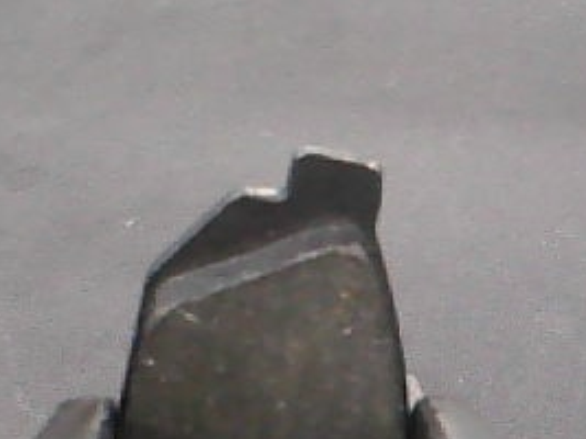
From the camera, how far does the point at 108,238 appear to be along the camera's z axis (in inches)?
25.43

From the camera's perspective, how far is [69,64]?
852 millimetres

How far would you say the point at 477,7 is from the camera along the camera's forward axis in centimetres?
85.7

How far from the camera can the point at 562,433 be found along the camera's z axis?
48.5 cm

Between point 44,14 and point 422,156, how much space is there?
0.417 m

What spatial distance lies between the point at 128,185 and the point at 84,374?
0.574 ft

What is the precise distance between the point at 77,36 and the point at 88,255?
0.318m

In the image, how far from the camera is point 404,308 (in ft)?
1.856

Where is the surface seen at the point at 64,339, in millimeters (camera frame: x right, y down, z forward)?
(-121, 64, 573)

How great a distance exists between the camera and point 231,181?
26.44 inches

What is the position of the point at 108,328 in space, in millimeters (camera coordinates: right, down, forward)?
(-99, 58, 577)

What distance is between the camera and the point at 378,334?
117 millimetres

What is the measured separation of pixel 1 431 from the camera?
52.3 cm

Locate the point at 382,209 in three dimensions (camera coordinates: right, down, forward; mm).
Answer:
(53, -6, 642)

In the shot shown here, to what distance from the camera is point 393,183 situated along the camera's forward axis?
25.66 inches

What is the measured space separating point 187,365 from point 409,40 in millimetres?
731
